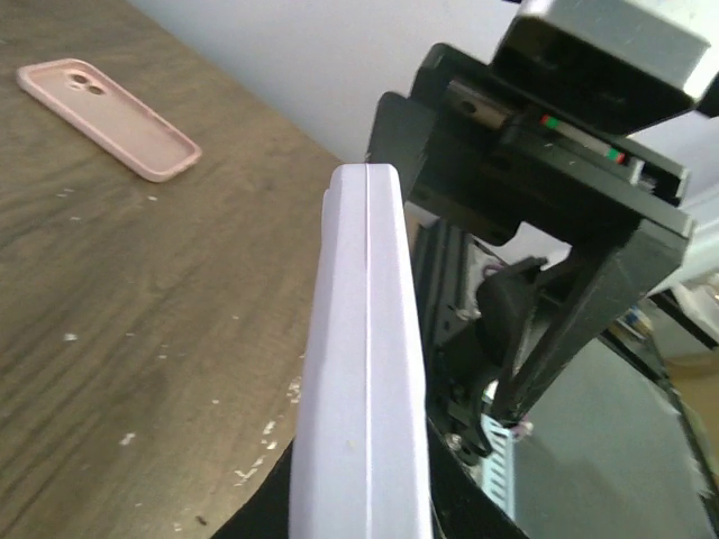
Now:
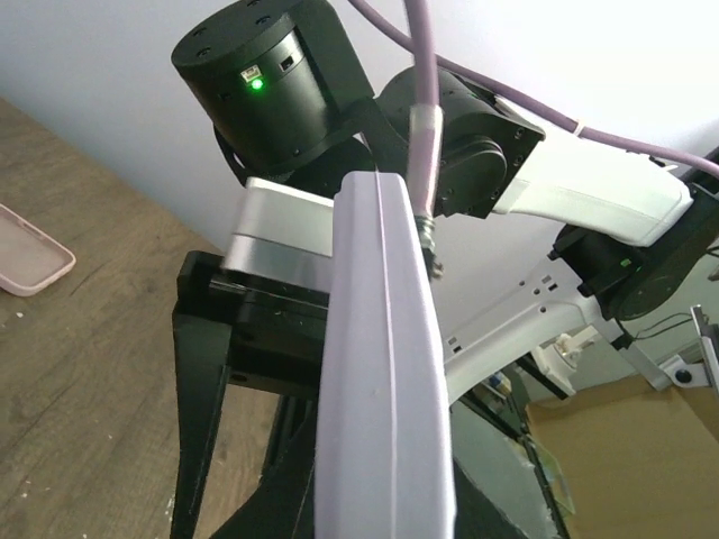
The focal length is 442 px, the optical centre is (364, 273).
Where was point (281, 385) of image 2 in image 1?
moved
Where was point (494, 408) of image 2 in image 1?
[631, 346]
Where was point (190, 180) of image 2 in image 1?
[305, 83]
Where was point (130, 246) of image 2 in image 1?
[249, 145]
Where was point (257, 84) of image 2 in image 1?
out of view
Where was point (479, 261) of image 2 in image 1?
hidden
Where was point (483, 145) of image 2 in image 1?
moved
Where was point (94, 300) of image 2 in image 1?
[218, 192]
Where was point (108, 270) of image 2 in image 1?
[229, 165]
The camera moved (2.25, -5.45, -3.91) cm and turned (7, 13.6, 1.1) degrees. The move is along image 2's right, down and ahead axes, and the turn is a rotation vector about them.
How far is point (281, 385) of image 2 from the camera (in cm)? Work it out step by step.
In image 1: it moved, so can't triangulate
Estimated depth ≈ 20.9 cm
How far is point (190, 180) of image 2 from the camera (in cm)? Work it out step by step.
In image 1: (305, 83)
Lens distortion: small
With the camera's turn undone = (305, 83) rotated by (-7, -13.6, -1.1) degrees = (194, 137)
Shift in y = 137 - 180 = -43 px
Pixels from centre = 137 - 273 = -136 px
Depth = (focal length × move down - pixels from centre × move ahead) / shift = (442 × (-5.45) - (-136) × (-3.91)) / (-43) = (-2408.9 - 531.76) / (-43) = -2940.66 / (-43) = 68.4 cm
